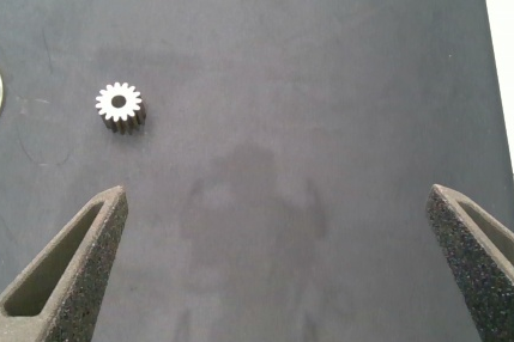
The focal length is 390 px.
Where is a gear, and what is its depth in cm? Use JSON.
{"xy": [120, 105], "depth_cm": 37.4}
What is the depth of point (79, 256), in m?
0.093
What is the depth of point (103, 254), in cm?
10.5
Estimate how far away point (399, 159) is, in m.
0.393
